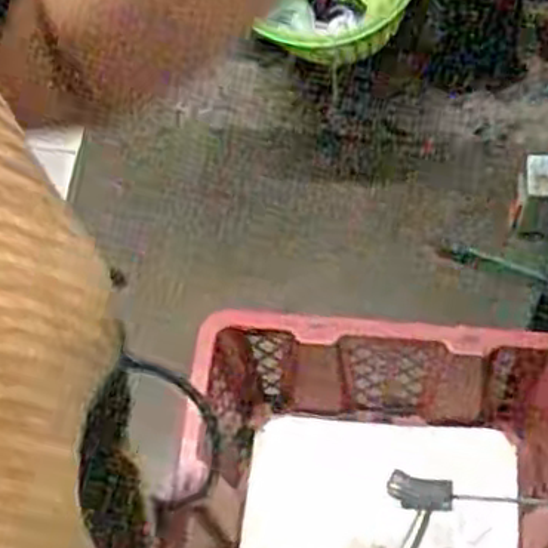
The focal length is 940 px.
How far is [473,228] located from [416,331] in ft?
0.35

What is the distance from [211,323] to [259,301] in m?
0.05

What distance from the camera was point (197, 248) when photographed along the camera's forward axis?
846 mm

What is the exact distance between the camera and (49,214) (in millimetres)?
289

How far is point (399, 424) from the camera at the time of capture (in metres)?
0.94

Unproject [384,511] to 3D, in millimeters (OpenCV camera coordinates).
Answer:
(109, 234, 910)

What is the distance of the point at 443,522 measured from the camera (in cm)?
89.9

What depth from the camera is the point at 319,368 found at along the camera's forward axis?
903mm

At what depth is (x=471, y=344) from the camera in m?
0.84

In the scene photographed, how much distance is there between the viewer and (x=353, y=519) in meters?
0.91

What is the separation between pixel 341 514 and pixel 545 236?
0.34 m

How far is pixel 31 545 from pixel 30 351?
0.06 metres

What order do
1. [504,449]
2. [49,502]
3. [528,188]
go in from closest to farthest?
[49,502], [528,188], [504,449]

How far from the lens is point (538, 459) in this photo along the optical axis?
93.0 cm

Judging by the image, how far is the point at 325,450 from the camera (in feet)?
3.08

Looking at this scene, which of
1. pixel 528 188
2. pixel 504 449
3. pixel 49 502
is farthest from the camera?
pixel 504 449

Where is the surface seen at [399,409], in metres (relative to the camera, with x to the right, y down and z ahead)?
(0.127, 0.137, 0.939)

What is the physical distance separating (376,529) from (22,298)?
698 mm

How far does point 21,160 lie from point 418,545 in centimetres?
71.1

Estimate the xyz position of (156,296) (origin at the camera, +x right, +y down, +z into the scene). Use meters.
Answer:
(-0.105, 0.021, 0.851)

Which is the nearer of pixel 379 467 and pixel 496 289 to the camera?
pixel 496 289

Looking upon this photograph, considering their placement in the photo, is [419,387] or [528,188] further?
[419,387]

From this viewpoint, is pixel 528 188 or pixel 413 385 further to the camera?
pixel 413 385
